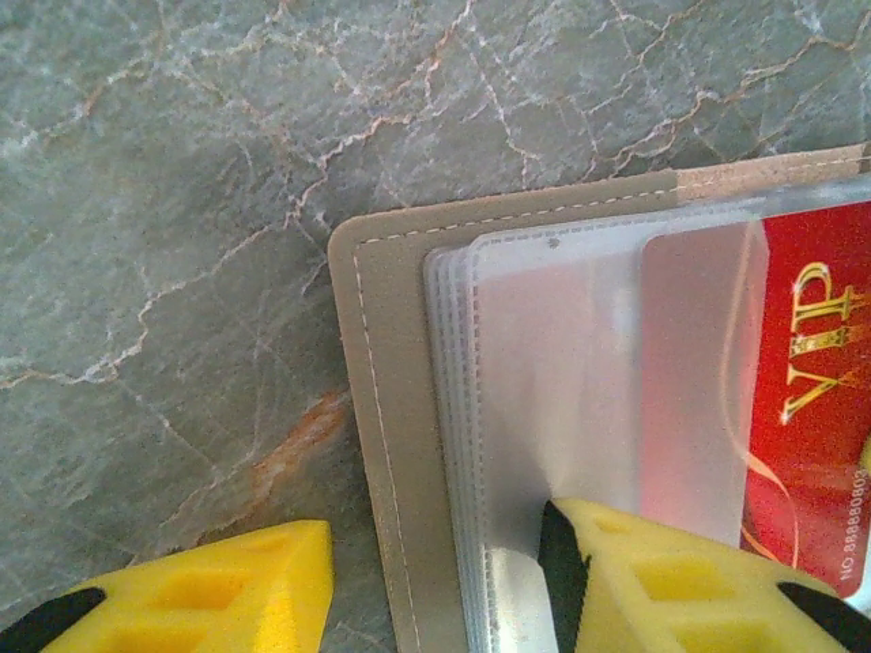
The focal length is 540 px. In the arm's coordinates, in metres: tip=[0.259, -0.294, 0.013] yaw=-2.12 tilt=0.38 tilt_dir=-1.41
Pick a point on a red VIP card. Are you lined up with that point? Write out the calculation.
Red VIP card: at (809, 486)
Going straight down, the gripper lands at: (433, 521)
Offset right in the image ≈ 0.073 m
Offset up in the image ≈ 0.000 m
Image right, in the arm's axes = (cos(yaw), sin(yaw)) = (cos(-2.12), sin(-2.12)) = (-0.522, -0.853)
Image up, in the arm's axes = (-sin(yaw), cos(yaw)) = (0.853, -0.522)
Move = offset right × image right + offset up × image up = 0.073 × (-0.522, -0.853) + 0.000 × (0.853, -0.522) = (-0.038, -0.062) m
Goal = tip + move = (0.259, -0.294) + (-0.038, -0.062) = (0.221, -0.356) m
Length of the move = √((-0.038)² + (-0.062)²) = 0.073 m
Lined up (within 0.02 m)? 0.073 ≥ 0.02, so no
